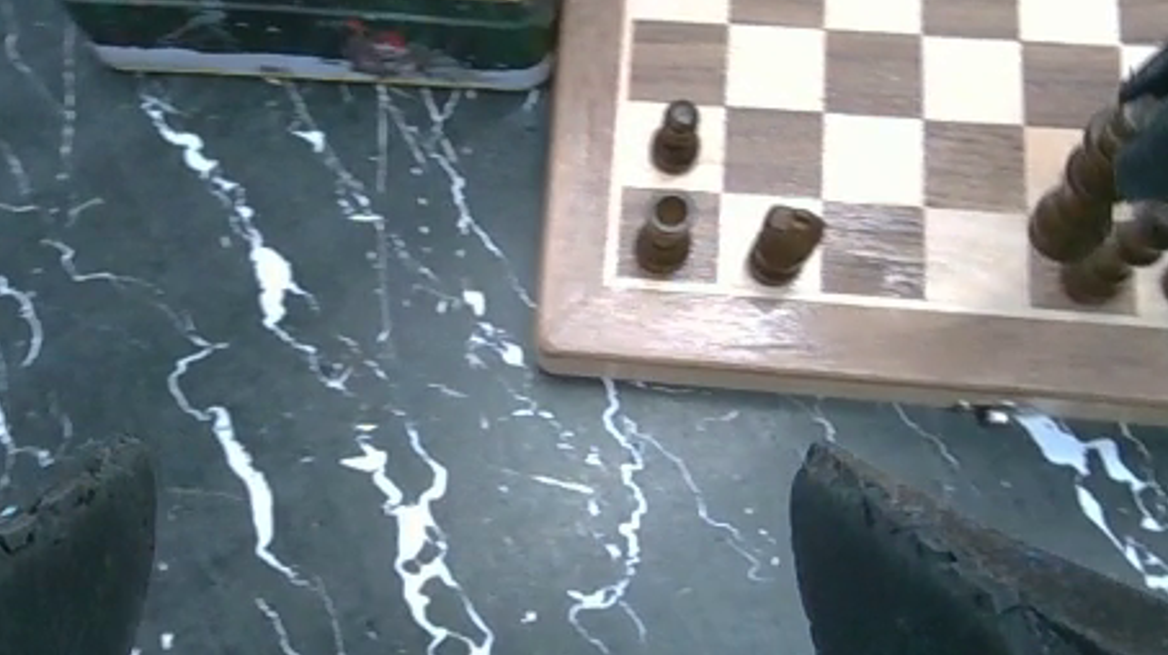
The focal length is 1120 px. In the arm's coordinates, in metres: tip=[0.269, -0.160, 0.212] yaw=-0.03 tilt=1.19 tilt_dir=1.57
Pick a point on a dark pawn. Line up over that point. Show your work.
Dark pawn: pixel (792, 230)
Spot straight below the gripper: (512, 588)
Gap right in the picture ≈ 0.078 m
Gap up in the picture ≈ 0.089 m
Picture right, in the arm's axes = (cos(yaw), sin(yaw)) = (cos(-0.03), sin(-0.03)) = (1.000, -0.030)
Picture up, in the arm's axes = (-sin(yaw), cos(yaw)) = (0.030, 1.000)
Move = gap right × picture right + gap up × picture up = 0.078 × (1.000, -0.030) + 0.089 × (0.030, 1.000) = (0.081, 0.087) m
Target = tip + move = (0.269, -0.160) + (0.081, 0.087) = (0.350, -0.073) m
Distance to move = √(0.081² + 0.087²) = 0.119 m
Already lined up (within 0.02 m)? 0.119 ≥ 0.02, so no
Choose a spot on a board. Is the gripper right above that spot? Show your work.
Board: pixel (898, 63)
Spot straight below the gripper: (512, 588)
Gap right in the picture ≈ 0.123 m
Gap up in the picture ≈ 0.160 m
Picture right, in the arm's axes = (cos(yaw), sin(yaw)) = (cos(-0.03), sin(-0.03)) = (1.000, -0.030)
Picture up, in the arm's axes = (-sin(yaw), cos(yaw)) = (0.030, 1.000)
Move = gap right × picture right + gap up × picture up = 0.123 × (1.000, -0.030) + 0.160 × (0.030, 1.000) = (0.128, 0.156) m
Target = tip + move = (0.269, -0.160) + (0.128, 0.156) = (0.397, -0.004) m
Distance to move = √(0.128² + 0.156²) = 0.202 m
Lined up (within 0.02 m)? 0.202 ≥ 0.02, so no
